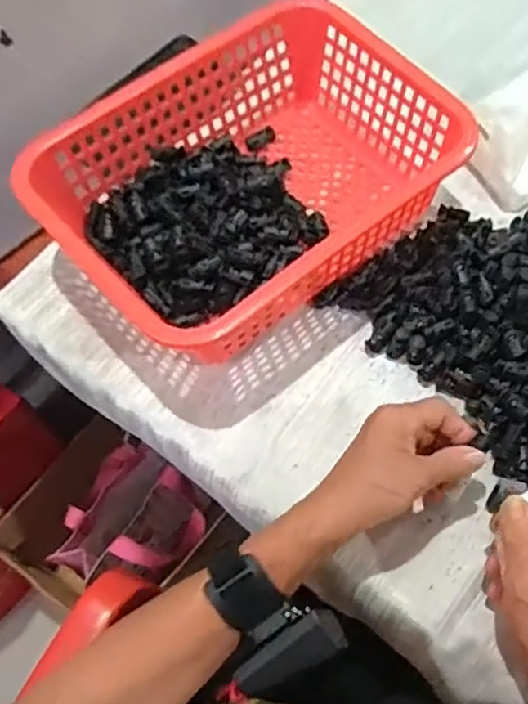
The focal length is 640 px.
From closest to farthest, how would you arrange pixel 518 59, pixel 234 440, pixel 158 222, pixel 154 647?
pixel 154 647 < pixel 234 440 < pixel 158 222 < pixel 518 59

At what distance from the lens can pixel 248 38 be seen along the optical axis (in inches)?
23.07

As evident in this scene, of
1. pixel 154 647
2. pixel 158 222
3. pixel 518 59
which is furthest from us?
pixel 518 59

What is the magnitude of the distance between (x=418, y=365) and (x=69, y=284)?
0.935 ft

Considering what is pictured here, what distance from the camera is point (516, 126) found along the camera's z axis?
0.540m

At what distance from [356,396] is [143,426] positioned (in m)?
0.163

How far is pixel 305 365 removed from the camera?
515mm

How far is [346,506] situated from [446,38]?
1.679ft

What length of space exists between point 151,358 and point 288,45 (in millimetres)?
286

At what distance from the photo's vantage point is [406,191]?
0.486m

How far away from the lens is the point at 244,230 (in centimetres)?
55.1

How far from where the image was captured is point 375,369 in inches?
19.80

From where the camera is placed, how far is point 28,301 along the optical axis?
565 mm

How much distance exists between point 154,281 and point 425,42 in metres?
0.365

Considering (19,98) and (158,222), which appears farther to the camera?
(19,98)

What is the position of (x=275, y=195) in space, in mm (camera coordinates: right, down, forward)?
(15, -120, 576)

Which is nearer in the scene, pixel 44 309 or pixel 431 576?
pixel 431 576

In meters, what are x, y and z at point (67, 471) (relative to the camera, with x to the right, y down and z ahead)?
(-0.246, 0.161, 0.858)

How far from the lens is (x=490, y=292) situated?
0.488 metres

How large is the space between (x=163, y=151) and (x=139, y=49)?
7.04 inches

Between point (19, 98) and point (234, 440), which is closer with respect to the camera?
point (234, 440)

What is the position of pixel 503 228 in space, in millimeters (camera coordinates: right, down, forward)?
(202, -99, 545)

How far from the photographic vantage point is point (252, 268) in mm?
537
